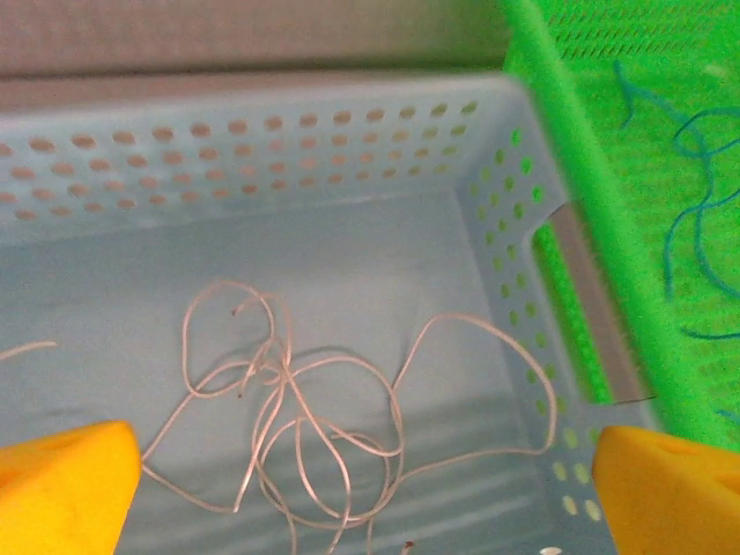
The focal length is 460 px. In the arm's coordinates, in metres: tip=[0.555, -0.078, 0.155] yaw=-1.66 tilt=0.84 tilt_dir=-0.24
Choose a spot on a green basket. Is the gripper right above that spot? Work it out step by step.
Green basket: at (676, 49)
Going straight down, the gripper lands at: (319, 453)
Offset right in the picture ≈ 0.235 m
Offset up in the picture ≈ 0.262 m
Picture right, in the arm's axes = (cos(yaw), sin(yaw)) = (cos(-1.66), sin(-1.66)) = (-0.089, -0.996)
Picture up, in the arm's axes = (-sin(yaw), cos(yaw)) = (0.996, -0.089)
Move = offset right · picture right + offset up · picture up = 0.235 · (-0.089, -0.996) + 0.262 · (0.996, -0.089) = (0.240, -0.257) m
Goal = tip + move = (0.555, -0.078) + (0.240, -0.257) = (0.795, -0.335) m
Distance to move = √(0.240² + (-0.257)²) = 0.352 m
Lined up (within 0.02 m)? 0.352 ≥ 0.02, so no
